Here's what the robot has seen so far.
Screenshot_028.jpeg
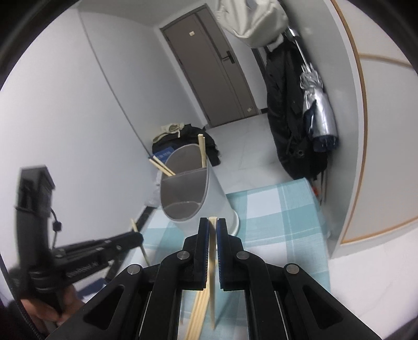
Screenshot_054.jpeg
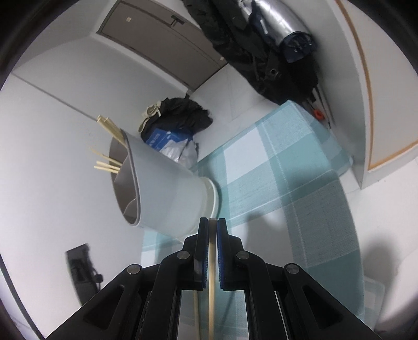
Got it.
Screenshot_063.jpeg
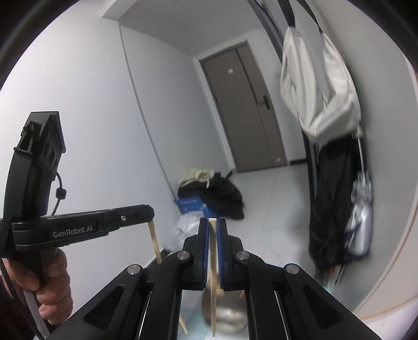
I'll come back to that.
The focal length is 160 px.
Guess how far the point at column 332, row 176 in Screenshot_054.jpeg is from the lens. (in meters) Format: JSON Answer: {"value_m": 0.130}
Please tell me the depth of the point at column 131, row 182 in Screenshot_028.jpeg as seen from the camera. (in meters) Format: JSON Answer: {"value_m": 1.195}
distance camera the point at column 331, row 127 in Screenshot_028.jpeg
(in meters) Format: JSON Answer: {"value_m": 0.289}
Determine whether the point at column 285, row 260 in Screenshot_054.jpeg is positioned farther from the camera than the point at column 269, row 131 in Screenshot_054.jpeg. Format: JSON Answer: {"value": false}
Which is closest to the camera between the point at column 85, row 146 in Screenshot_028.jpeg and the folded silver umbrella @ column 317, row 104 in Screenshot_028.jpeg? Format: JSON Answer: {"value": "folded silver umbrella @ column 317, row 104 in Screenshot_028.jpeg"}
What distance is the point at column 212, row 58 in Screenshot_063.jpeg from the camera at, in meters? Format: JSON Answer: {"value_m": 2.011}
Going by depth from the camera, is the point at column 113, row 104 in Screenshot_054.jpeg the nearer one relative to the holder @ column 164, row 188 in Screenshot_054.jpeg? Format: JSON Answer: {"value": false}
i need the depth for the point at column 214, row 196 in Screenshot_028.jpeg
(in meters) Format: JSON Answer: {"value_m": 0.254}
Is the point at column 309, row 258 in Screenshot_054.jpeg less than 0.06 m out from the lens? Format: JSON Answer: {"value": false}
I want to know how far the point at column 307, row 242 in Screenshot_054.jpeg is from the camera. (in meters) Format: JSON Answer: {"value_m": 0.126}
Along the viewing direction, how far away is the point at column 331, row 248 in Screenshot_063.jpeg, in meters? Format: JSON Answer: {"value_m": 0.345}
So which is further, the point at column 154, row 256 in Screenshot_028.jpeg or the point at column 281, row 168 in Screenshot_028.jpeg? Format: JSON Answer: {"value": "point at column 281, row 168 in Screenshot_028.jpeg"}
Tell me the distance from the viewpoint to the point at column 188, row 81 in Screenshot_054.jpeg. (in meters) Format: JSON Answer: {"value_m": 2.164}
